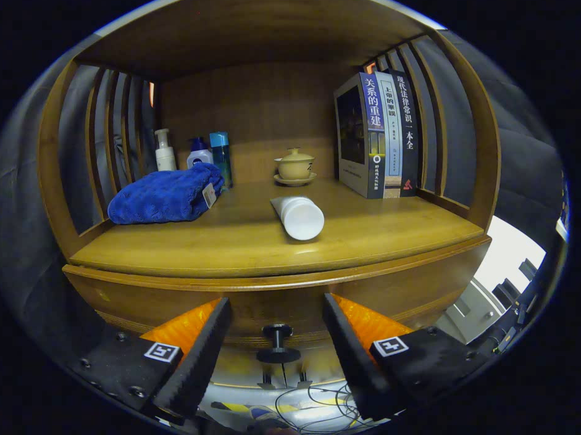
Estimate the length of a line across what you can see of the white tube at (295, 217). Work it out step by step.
True size ≈ 3.8 cm
Edges: (281, 224), (318, 207)
Size in the image = √((318 - 281)² + (224 - 207)²) = 41 px
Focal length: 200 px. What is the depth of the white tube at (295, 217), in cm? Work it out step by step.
Distance = focal length · true size / size in the image = 200 · 3.8 / 41 = 18.5 cm
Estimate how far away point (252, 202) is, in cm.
32.4
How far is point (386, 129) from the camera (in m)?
0.247
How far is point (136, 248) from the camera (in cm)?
18.6
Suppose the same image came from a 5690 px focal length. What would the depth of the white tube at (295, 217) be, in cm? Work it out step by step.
Distance = focal length · true size / size in the image = 5690 · 3.8 / 41 = 527.4 cm
